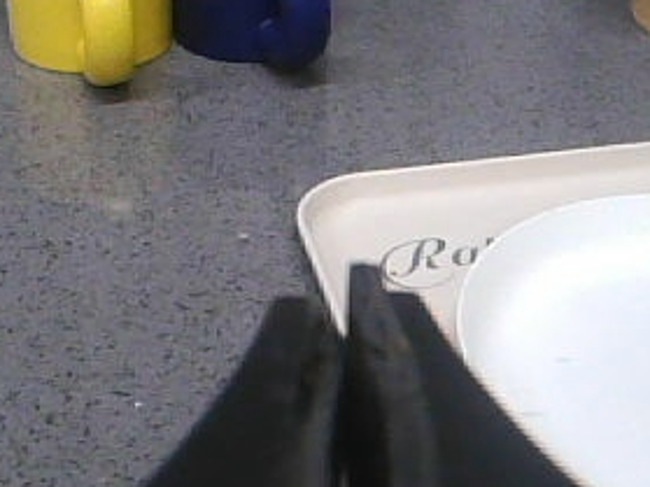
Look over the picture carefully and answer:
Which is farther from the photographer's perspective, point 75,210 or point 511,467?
point 75,210

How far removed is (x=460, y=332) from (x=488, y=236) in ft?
0.275

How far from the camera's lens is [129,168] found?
0.515 m

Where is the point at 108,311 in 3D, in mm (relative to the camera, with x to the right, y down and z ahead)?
(-79, 24, 425)

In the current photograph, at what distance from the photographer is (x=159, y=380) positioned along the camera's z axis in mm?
393

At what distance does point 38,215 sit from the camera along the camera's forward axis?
48.0cm

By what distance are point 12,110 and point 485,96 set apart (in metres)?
0.238

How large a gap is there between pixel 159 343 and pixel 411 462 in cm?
32.9

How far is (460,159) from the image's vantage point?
0.525 metres

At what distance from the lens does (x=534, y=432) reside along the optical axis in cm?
37.2

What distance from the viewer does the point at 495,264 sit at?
42.5cm

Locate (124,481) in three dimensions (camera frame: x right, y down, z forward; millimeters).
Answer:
(-60, 70, 353)

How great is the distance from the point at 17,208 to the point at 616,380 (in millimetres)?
253

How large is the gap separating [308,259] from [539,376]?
10.6 cm

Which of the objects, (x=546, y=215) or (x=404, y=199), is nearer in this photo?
(x=546, y=215)

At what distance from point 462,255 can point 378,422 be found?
36.1 cm

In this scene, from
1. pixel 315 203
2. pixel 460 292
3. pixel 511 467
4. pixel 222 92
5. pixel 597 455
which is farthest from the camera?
pixel 222 92

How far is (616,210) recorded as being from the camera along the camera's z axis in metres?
0.452

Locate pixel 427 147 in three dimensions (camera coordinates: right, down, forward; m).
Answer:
(0.048, -0.045, 0.536)

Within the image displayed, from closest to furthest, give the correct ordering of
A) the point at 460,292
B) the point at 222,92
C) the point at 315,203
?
the point at 460,292
the point at 315,203
the point at 222,92

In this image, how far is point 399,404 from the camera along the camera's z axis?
0.313ft

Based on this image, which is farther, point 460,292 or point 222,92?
point 222,92

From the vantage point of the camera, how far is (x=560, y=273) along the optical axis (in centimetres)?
43.7
